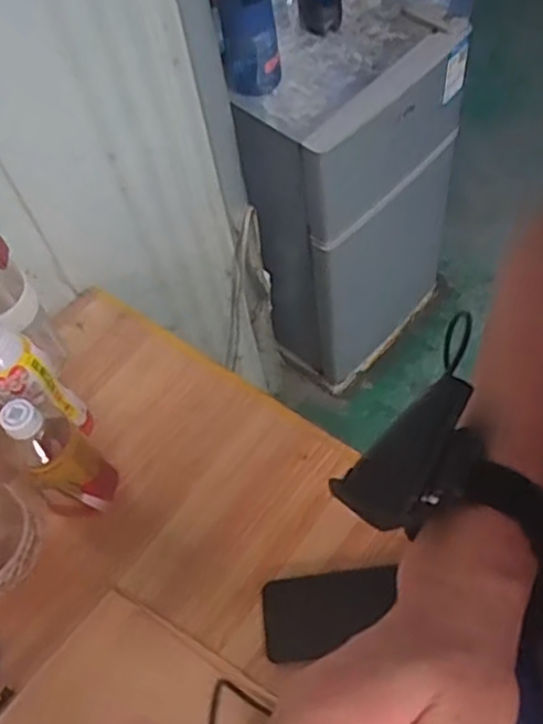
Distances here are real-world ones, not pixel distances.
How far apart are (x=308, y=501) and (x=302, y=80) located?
2.267 feet

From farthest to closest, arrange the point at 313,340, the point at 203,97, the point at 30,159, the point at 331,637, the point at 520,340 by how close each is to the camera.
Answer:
the point at 313,340 → the point at 203,97 → the point at 30,159 → the point at 331,637 → the point at 520,340

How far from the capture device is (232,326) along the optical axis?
1.25m

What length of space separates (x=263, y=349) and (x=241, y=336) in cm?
12.2

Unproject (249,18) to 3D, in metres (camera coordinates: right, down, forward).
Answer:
(-0.029, -0.484, 1.014)

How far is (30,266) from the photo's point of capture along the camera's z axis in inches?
33.31

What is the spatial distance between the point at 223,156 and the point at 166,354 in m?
0.33

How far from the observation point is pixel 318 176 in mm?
1076

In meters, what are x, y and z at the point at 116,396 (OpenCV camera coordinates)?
(-0.179, 0.041, 0.832)

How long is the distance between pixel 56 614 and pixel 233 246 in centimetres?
60.9

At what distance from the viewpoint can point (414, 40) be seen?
1146 millimetres

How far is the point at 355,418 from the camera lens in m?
1.58

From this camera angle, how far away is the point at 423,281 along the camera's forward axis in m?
1.56

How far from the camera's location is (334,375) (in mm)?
1572

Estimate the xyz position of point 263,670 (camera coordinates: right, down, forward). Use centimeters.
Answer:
(-0.8, 29.1, 65.7)

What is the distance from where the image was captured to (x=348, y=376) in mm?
1567

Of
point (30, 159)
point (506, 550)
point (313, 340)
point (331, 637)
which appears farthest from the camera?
point (313, 340)

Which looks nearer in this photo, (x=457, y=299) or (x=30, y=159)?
(x=30, y=159)

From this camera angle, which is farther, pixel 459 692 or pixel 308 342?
pixel 308 342

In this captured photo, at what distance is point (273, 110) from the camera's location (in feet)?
3.58

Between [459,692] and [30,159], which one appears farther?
[30,159]

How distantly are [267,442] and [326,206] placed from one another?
1.586 feet

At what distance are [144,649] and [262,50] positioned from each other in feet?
2.73
